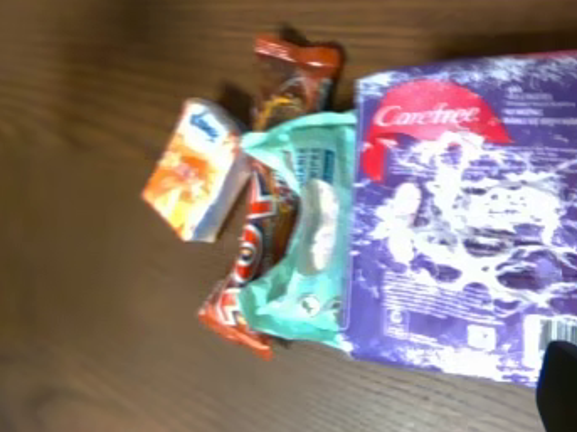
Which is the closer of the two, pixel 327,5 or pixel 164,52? Pixel 327,5.
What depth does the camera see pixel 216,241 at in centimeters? 34.2 cm.
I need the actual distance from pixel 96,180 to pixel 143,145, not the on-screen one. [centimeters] 5.7 cm.
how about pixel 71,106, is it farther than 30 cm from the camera Yep.
